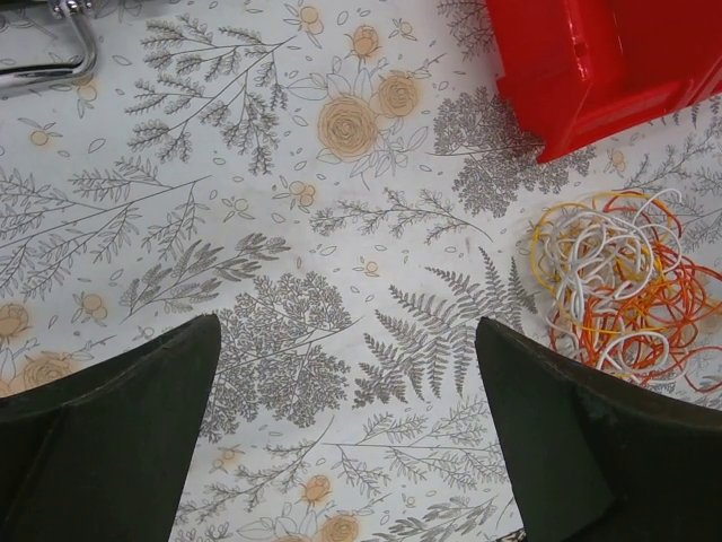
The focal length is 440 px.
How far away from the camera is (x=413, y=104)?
296 millimetres

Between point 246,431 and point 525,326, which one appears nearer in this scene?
point 246,431

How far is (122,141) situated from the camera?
258 millimetres

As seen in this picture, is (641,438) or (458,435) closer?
(641,438)

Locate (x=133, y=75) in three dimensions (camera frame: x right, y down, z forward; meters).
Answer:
(-0.127, -0.116, 0.255)

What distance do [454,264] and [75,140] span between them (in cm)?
25.1

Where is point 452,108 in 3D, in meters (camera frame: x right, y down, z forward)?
(0.069, -0.114, 0.302)

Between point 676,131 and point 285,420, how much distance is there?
37.3cm

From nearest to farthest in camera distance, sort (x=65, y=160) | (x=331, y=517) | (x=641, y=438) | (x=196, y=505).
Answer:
(x=641, y=438) → (x=65, y=160) → (x=196, y=505) → (x=331, y=517)

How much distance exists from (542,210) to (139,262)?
280 millimetres

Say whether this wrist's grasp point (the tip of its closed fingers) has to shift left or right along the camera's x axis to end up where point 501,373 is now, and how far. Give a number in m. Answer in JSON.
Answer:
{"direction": "right", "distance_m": 0.044}

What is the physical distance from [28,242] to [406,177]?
23.4cm

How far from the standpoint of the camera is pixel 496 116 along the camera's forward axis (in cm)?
31.0

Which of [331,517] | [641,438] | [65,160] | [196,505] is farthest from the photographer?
[331,517]

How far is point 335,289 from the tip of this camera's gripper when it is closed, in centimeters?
14.9

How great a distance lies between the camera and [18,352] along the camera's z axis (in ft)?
0.85

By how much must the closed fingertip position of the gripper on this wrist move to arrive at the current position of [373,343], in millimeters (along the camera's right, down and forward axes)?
(17, 30, 159)

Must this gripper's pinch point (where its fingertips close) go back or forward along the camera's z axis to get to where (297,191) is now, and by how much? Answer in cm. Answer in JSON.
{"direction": "forward", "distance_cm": 13.5}

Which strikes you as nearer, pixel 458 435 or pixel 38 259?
pixel 38 259

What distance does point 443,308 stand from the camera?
12.50 inches

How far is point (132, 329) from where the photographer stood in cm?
27.1

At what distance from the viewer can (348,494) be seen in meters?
0.32

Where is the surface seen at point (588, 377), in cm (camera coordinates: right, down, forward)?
(5.0, 2.2, 9.3)

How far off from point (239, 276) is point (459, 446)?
20.7 cm

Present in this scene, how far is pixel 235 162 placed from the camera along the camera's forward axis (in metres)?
0.27

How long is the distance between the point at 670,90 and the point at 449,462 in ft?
0.99

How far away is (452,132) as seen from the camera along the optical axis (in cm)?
30.4
